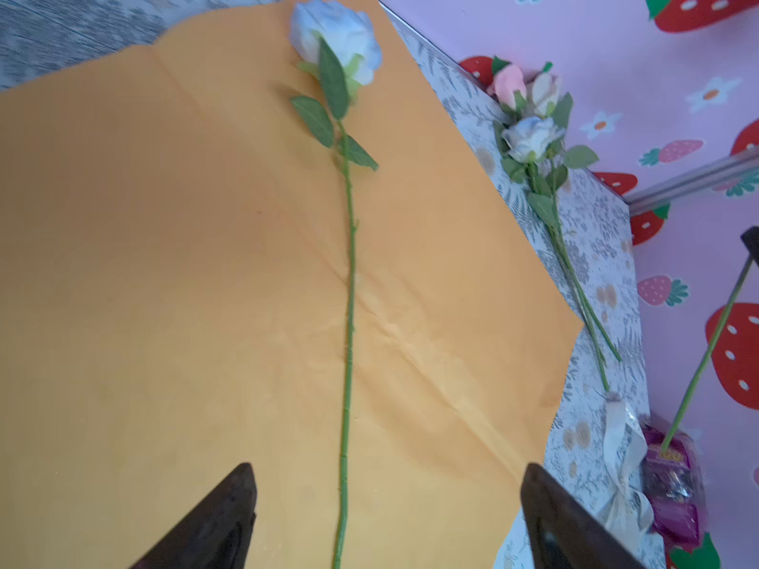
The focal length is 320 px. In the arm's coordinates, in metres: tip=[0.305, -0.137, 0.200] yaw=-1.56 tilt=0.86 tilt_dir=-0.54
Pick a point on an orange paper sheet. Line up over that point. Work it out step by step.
Orange paper sheet: pixel (148, 210)
Spot straight below the gripper: (261, 418)
Error right in the picture ≈ -0.090 m
Error up in the picture ≈ 0.141 m
Picture right, in the arm's axes = (cos(yaw), sin(yaw)) = (cos(-1.56), sin(-1.56)) = (0.011, -1.000)
Picture up, in the arm's axes = (-sin(yaw), cos(yaw)) = (1.000, 0.011)
Move = error right × picture right + error up × picture up = -0.090 × (0.011, -1.000) + 0.141 × (1.000, 0.011) = (0.140, 0.092) m
New position = tip + move = (0.305, -0.137) + (0.140, 0.092) = (0.445, -0.045) m
Length of the move = √(0.140² + 0.092²) = 0.168 m
Lined up before moving (within 0.02 m)? 0.168 ≥ 0.02, so no
